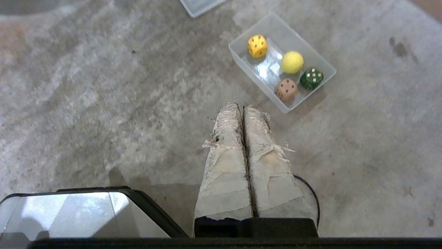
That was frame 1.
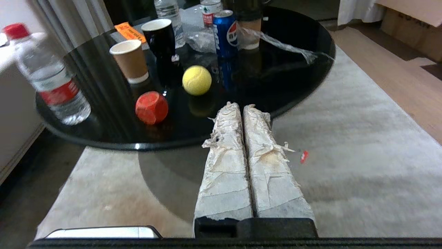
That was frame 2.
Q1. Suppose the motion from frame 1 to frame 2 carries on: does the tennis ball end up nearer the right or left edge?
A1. left

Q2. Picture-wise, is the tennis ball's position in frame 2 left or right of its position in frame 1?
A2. left

